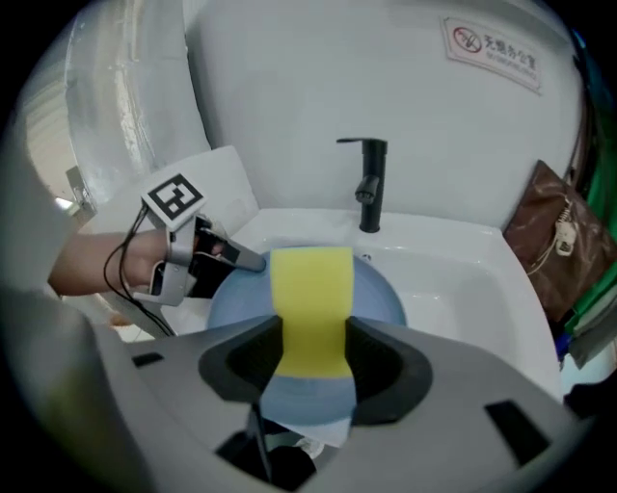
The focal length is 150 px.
distance camera to the sponge at pixel [311, 299]:
10.5 centimetres
the surface at [354, 334] depth value:
9.1 centimetres
deeper object, the surface at [176, 251] vs the surface at [329, 166]:
the surface at [329, 166]
the surface at [436, 188] observed depth:
26.3 centimetres
farthest of the surface at [411, 238] and the surface at [290, 357]:
the surface at [411, 238]
